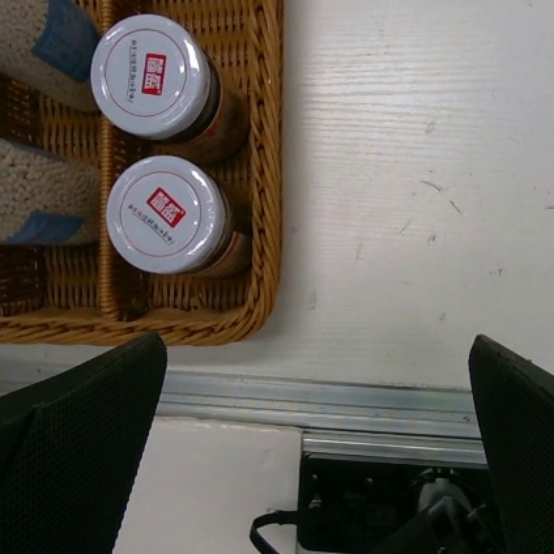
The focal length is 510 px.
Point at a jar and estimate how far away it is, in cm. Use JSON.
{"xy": [158, 86], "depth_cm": 26.1}
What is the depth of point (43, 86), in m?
0.310
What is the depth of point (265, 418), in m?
0.375
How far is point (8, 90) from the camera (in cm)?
34.1
